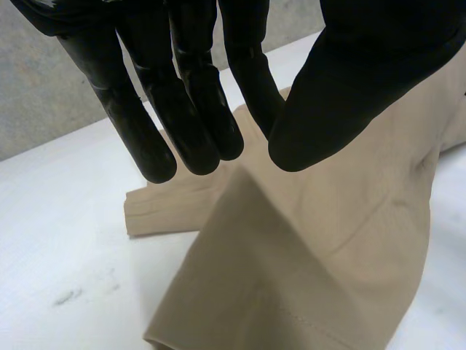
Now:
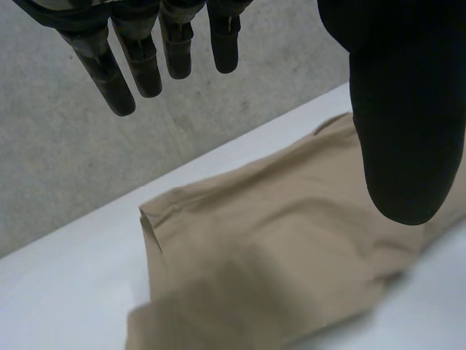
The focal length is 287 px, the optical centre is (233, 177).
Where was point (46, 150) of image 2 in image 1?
[41, 63]
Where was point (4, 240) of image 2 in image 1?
[7, 144]
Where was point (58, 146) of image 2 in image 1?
[52, 60]
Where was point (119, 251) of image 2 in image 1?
[110, 156]
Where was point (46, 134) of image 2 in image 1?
[41, 47]
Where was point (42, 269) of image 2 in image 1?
[45, 167]
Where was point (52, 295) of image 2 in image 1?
[56, 184]
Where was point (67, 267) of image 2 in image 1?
[66, 166]
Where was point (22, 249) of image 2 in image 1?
[24, 153]
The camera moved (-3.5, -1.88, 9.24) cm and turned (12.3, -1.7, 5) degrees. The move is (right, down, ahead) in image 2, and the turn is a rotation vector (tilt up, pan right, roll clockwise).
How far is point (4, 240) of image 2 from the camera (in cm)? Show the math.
Same point in image 1: (7, 144)
Lens distortion: small
Corrected for the turn = (7, 144) rotated by (-12.3, 1.7, -5) degrees = (20, 225)
Shift in x = 20 - 4 = 16 px
Pixels from centre = 20 - 233 = -213 px
Depth = (focal length × move right - pixels from centre × move ahead) / shift = (287 × (-3.5) - (-213) × 9.24) / 16 = (-1004.5 - (-1968.12)) / 16 = 963.62 / 16 = 60.2 cm
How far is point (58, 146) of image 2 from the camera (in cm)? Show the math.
Same point in image 1: (52, 60)
Lens distortion: small
Corrected for the turn = (52, 60) rotated by (-12.3, 1.7, -5) degrees = (67, 143)
Shift in x = 67 - 58 = 9 px, too small to triangulate
Depth ≈ 61.2 cm
